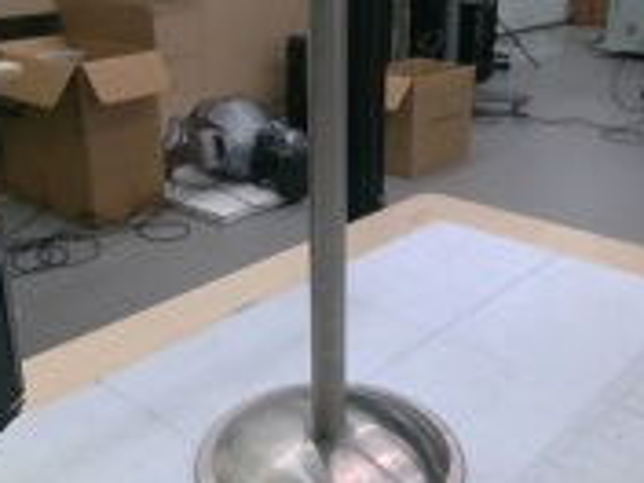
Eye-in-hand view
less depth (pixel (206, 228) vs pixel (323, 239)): pixel (323, 239)
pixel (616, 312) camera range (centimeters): 61.7
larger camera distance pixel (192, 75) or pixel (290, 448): pixel (192, 75)
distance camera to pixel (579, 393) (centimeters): 51.5
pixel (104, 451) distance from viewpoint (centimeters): 46.1
